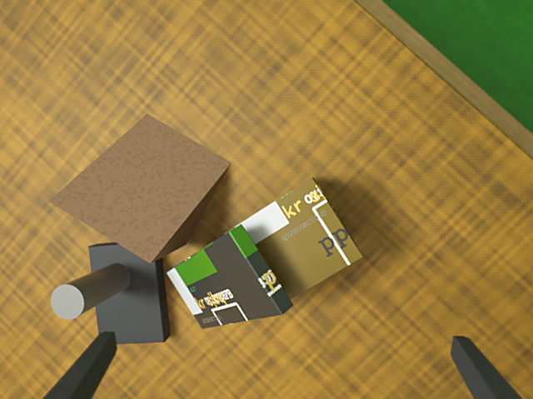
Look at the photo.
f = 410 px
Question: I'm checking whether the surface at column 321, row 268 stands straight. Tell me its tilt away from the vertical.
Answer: approximately 90 degrees

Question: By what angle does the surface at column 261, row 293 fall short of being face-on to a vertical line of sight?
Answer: approximately 46 degrees

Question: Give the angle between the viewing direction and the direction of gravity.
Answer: approximately 8 degrees

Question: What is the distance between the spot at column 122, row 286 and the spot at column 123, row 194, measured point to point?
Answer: approximately 6.2 centimetres

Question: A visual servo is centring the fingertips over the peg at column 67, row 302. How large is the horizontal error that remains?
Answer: approximately 12.1 centimetres

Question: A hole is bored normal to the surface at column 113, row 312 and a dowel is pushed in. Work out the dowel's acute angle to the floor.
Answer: approximately 90 degrees

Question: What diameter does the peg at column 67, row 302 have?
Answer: approximately 1.9 centimetres

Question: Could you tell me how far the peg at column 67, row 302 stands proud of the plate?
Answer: approximately 5.3 centimetres

